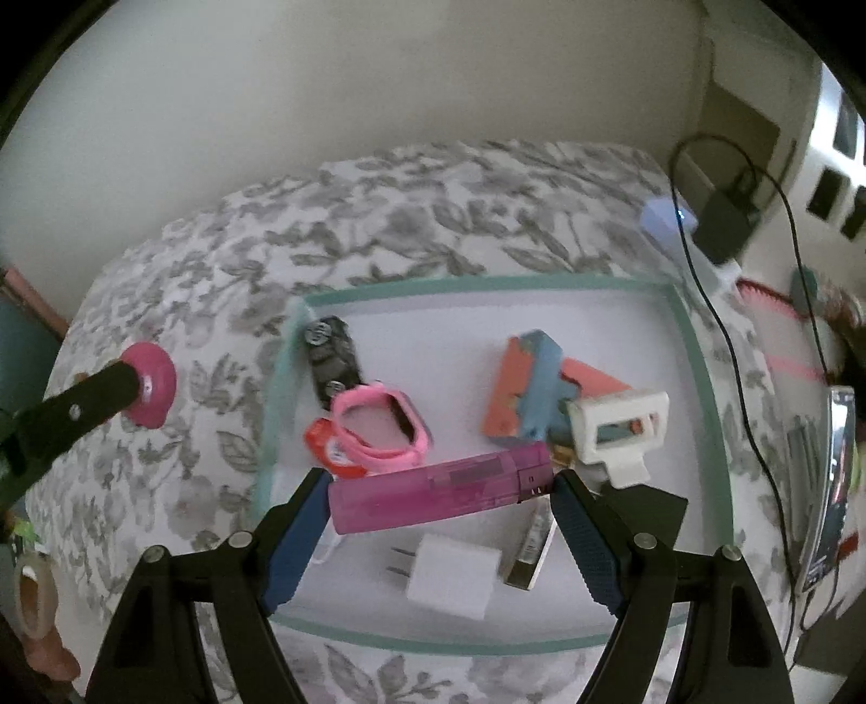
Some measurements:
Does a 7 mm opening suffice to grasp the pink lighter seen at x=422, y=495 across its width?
Nope
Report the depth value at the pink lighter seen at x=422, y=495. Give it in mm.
105 mm
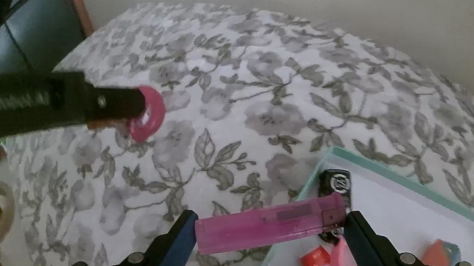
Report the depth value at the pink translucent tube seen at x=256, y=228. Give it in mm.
105 mm
